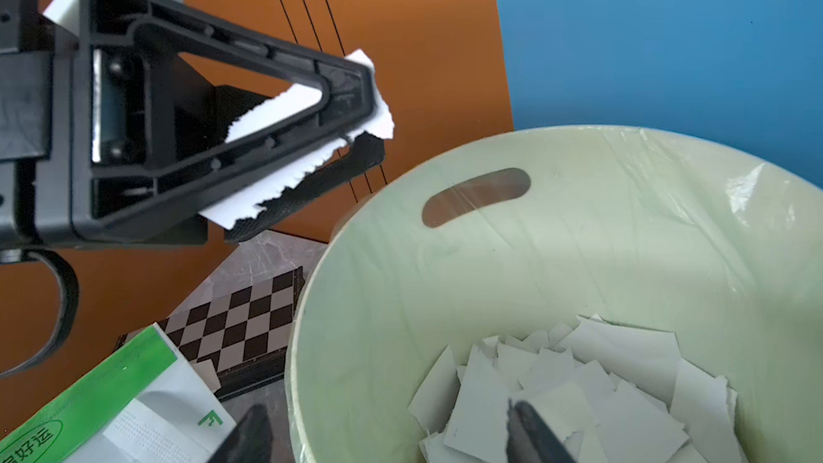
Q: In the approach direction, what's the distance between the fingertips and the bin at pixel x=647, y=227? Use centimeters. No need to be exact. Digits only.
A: 19
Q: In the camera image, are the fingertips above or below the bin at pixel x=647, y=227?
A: below
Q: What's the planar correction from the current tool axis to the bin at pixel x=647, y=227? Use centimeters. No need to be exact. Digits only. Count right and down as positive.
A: [18, 7]
